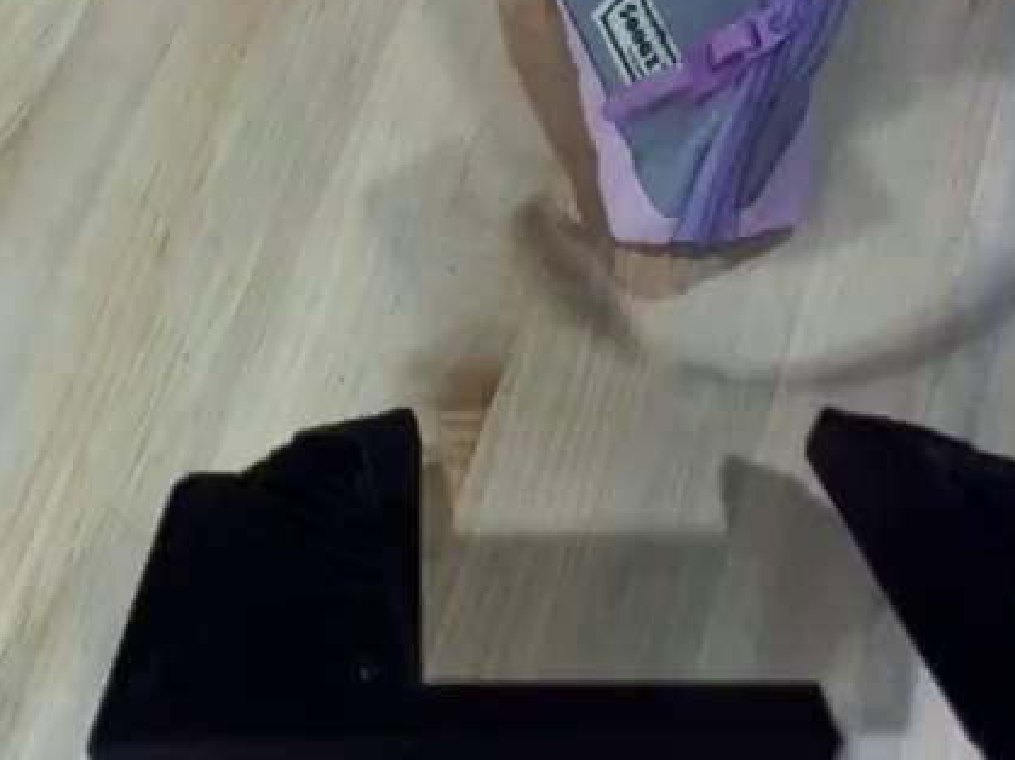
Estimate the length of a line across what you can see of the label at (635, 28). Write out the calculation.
Physical size ≈ 1.8 cm
Opposite edges: (607, 43), (659, 17)
Size in pixels = √((659 - 607)² + (43 - 17)²) = 58 px
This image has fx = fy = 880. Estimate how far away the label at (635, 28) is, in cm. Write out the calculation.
Depth = focal length × physical size / size in pixels = 880 × 1.8 / 58 = 27.3 cm
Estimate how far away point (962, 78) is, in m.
0.33
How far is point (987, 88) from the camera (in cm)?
32.4
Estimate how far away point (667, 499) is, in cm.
30.2
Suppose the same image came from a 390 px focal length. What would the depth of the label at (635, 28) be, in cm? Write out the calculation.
Depth = focal length × physical size / size in pixels = 390 × 1.8 / 58 = 12.1 cm
